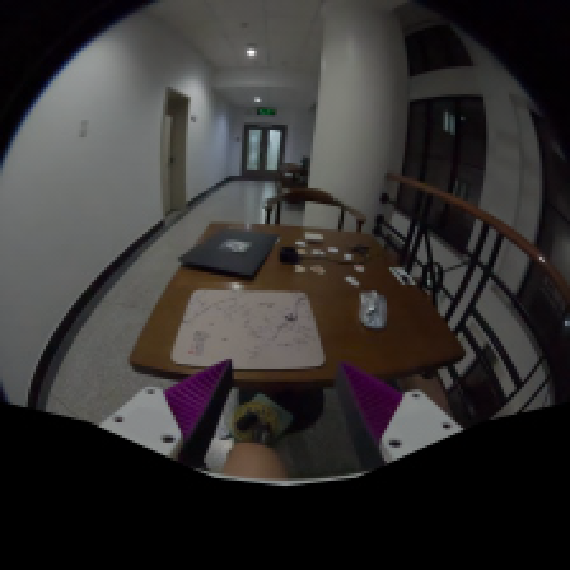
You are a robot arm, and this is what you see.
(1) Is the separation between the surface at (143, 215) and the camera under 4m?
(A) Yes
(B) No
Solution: A
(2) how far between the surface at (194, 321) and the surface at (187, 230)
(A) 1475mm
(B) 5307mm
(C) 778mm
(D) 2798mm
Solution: D
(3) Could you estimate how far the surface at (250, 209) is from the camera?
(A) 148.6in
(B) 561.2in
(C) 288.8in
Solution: A
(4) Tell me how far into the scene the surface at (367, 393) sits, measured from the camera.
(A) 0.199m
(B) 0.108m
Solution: B
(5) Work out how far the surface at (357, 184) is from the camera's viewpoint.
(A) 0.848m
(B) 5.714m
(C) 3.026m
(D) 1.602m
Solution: D
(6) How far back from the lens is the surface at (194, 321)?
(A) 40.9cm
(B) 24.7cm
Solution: A
